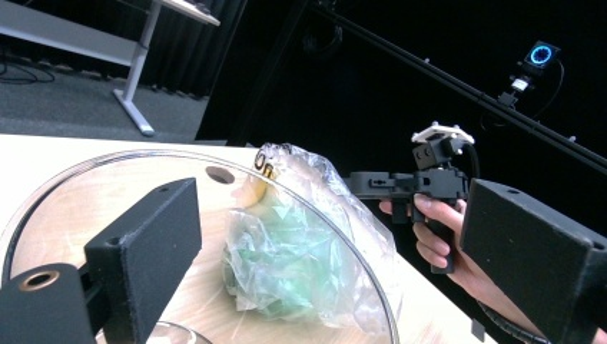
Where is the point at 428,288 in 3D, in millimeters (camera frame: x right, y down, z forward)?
(222, 207, 550)

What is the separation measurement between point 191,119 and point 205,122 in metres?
0.770

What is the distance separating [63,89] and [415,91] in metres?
1.980

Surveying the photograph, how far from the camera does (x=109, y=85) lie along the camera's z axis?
85.85 inches

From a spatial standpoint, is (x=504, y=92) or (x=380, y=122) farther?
(x=380, y=122)

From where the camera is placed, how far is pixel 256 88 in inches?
64.73

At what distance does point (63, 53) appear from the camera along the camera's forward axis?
2.019m

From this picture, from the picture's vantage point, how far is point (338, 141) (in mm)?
1427

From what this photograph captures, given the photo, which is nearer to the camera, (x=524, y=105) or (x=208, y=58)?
(x=524, y=105)

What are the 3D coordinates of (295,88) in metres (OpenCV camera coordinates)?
(-0.041, -0.432, 1.599)

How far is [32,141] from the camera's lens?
0.357 meters

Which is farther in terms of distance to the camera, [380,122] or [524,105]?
[380,122]

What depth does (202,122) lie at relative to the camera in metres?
1.649

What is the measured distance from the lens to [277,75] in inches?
64.10

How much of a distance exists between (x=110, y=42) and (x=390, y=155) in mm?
1852

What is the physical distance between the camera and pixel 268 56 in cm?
160.3

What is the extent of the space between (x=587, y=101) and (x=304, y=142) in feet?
3.461
